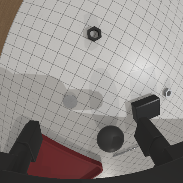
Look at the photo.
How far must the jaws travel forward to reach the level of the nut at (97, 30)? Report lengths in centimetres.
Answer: 6.1 cm forward.
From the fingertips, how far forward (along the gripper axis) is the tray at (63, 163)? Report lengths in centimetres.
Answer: 5.7 cm.
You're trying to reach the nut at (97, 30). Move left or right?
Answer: The nut at (97, 30)? right.
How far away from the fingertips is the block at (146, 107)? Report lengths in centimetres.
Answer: 9.2 cm away.
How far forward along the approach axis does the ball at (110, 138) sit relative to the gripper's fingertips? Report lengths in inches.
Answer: 1.0 in more.
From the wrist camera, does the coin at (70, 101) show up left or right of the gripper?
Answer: Easy: left.
